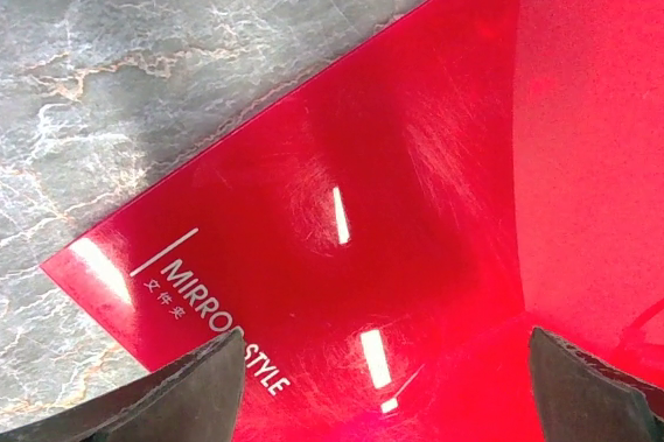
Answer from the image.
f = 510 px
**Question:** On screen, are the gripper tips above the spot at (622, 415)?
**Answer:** yes

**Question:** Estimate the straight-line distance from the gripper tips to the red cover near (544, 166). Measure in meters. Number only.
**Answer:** 0.081

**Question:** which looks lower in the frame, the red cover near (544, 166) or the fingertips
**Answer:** the fingertips

